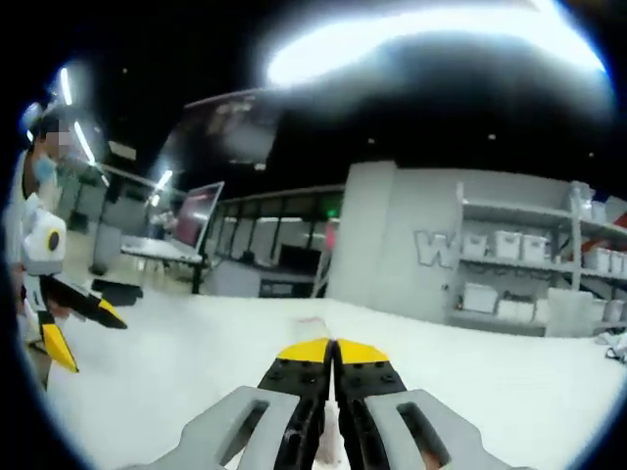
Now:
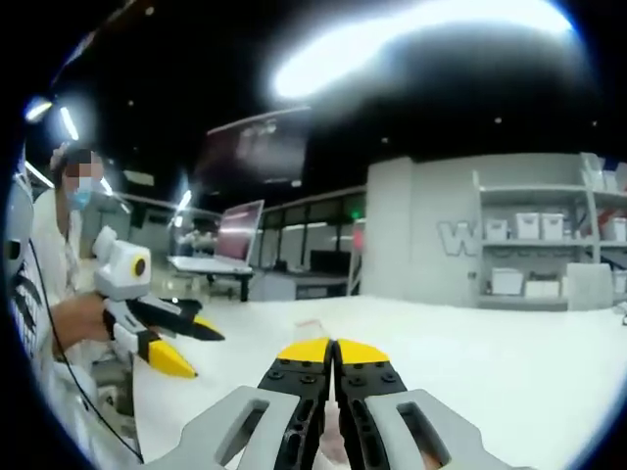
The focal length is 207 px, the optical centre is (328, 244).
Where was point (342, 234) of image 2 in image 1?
[315, 232]
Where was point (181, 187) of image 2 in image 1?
[160, 164]
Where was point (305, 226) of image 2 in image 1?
[279, 220]
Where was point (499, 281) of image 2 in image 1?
[471, 297]
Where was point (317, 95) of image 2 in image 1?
[310, 86]
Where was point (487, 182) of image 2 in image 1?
[471, 196]
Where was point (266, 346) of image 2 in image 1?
[194, 352]
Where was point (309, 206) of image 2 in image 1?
[286, 199]
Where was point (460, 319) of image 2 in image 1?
[430, 337]
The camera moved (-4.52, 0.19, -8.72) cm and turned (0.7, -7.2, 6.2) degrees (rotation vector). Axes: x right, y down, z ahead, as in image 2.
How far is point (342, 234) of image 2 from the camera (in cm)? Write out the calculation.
In image 1: (315, 232)
Lens distortion: small
Without the rotation = (315, 232) rotated by (-0.7, 7.2, -6.2) degrees = (340, 235)
Shift in x = 340 − 342 = -2 px, too small to triangulate
Estimated depth ≈ 408.4 cm
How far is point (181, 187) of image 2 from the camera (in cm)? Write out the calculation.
In image 1: (160, 164)
Lens distortion: too large to triangulate
Estimated depth ≈ 364.4 cm
